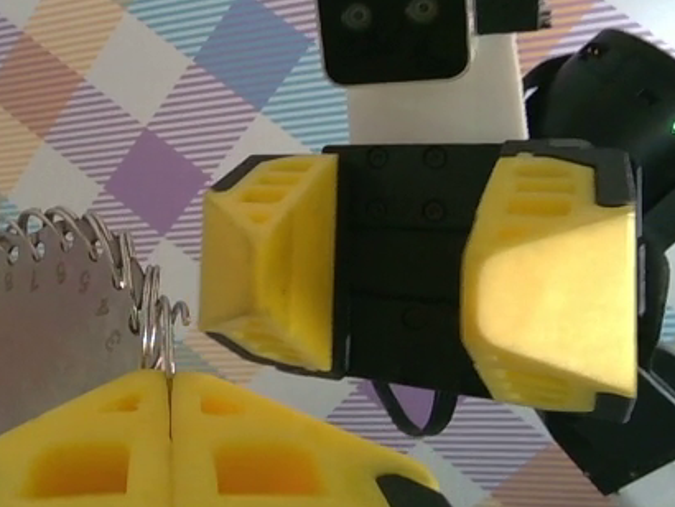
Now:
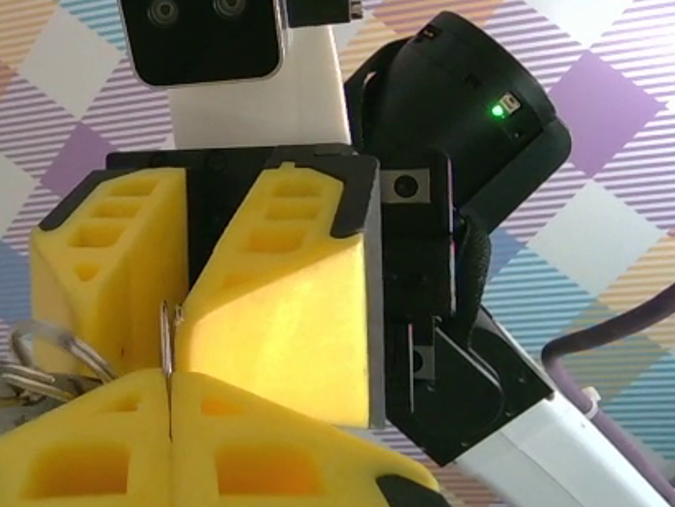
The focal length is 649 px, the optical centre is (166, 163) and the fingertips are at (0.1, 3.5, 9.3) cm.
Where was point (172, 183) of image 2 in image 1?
[325, 168]
